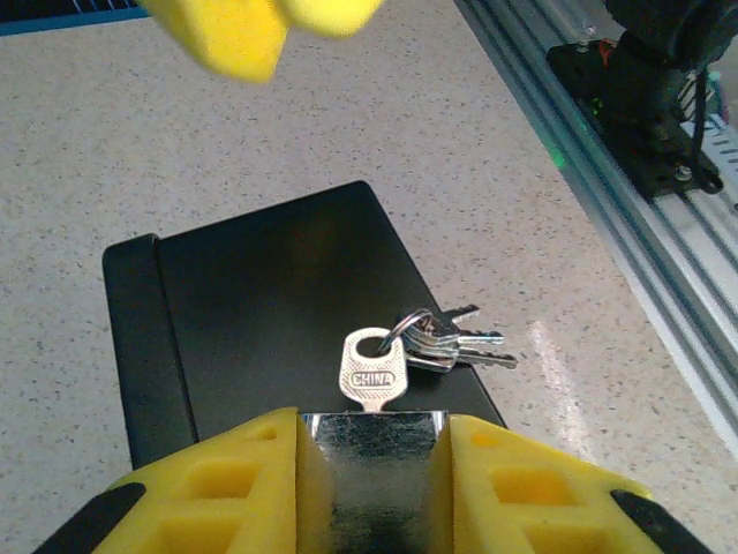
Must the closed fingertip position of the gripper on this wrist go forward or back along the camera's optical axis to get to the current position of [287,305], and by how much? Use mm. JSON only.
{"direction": "forward", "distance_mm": 31}

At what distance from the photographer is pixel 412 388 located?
0.109 m

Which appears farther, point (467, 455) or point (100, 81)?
point (100, 81)

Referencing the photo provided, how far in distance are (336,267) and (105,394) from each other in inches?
9.44

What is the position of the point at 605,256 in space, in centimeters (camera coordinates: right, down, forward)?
(18.1, -1.5, 34.0)

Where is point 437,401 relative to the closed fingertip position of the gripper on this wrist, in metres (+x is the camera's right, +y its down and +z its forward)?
(0.015, -0.005, 0.013)

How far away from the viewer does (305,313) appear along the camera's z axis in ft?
0.404

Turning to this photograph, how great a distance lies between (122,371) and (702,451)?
12.52 inches

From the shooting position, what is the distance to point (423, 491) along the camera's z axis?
8.0 cm

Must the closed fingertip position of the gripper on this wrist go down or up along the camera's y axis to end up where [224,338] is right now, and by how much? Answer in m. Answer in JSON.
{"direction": "up", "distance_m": 0.018}

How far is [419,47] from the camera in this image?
0.477 m

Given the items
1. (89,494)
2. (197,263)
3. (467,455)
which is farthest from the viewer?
(89,494)

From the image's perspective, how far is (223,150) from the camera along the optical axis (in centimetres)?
40.0

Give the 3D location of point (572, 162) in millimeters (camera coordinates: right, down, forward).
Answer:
(187, -105, 410)

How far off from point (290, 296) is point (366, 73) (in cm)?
39.3

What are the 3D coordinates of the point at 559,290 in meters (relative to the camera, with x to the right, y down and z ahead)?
(0.139, 0.010, 0.326)

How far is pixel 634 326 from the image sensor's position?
31.1 centimetres

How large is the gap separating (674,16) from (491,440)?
36.2 centimetres

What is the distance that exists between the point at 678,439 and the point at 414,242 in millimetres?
214

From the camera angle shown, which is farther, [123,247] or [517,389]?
[517,389]

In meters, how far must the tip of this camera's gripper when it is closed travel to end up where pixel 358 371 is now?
0.015

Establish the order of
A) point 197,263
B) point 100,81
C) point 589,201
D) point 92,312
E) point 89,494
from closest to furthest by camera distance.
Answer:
point 197,263 < point 89,494 < point 92,312 < point 589,201 < point 100,81

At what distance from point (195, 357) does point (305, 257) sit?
0.133 feet

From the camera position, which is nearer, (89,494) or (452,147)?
(89,494)

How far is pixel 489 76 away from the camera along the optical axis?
0.452 metres

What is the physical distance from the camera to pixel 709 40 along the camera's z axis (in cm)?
31.0

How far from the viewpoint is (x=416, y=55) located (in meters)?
0.470
